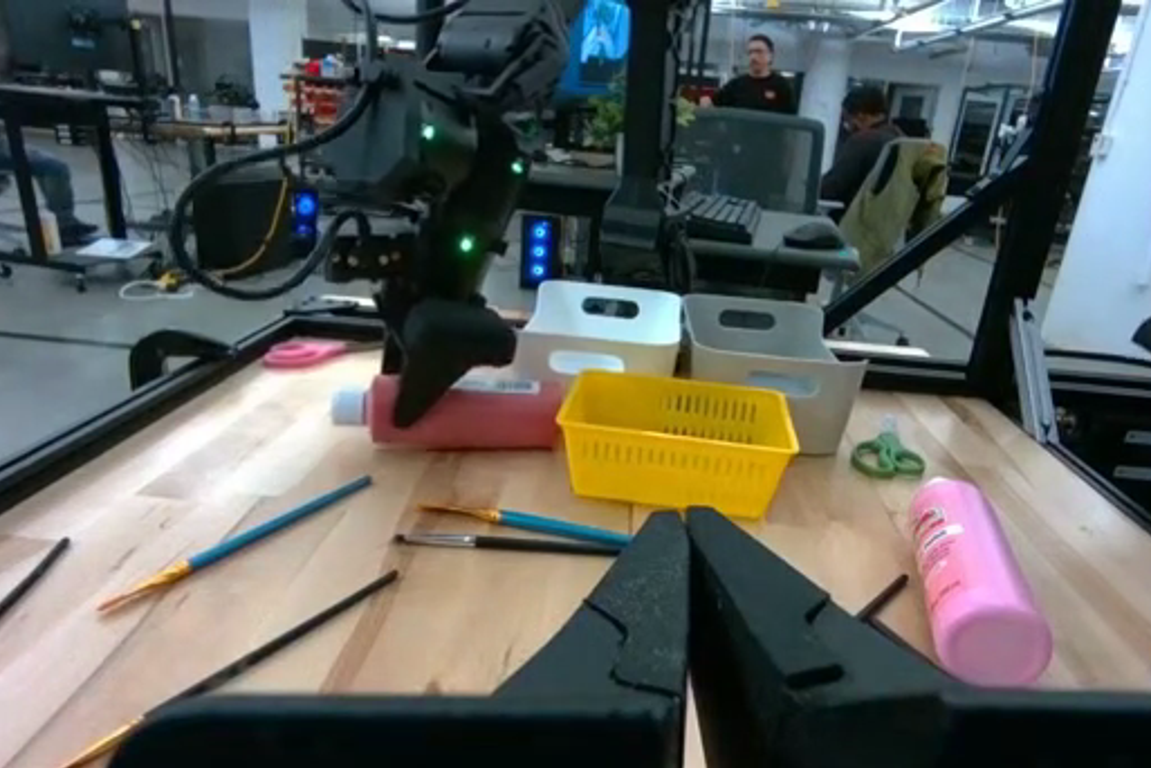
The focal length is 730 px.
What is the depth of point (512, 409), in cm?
52.0
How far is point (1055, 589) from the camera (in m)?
0.421
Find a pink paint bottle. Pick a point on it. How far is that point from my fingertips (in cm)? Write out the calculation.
Where the fingertips would meet: pixel (679, 539), depth: about 11.0 cm
Pink paint bottle: pixel (988, 620), depth: about 32.3 cm
Forward = object depth - fingertip depth = 32.3 - 11.0 = 21.3 cm
Right of the fingertips: about 15.8 cm
Down from the fingertips: about 7.4 cm
Total distance = sqrt(forward^2 + right^2 + down^2) = sqrt(21.3^2 + 15.8^2 + 7.4^2) = 27.5 cm
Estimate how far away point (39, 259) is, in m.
3.425
